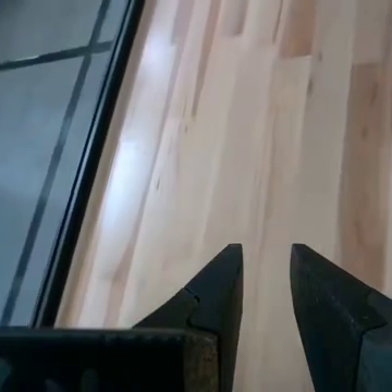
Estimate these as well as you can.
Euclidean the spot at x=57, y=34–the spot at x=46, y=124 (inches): 27.1
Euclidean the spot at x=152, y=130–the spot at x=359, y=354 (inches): 16.9
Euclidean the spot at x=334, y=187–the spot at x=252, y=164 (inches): 3.6
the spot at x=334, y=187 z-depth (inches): 12.5
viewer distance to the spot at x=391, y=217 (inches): 11.2
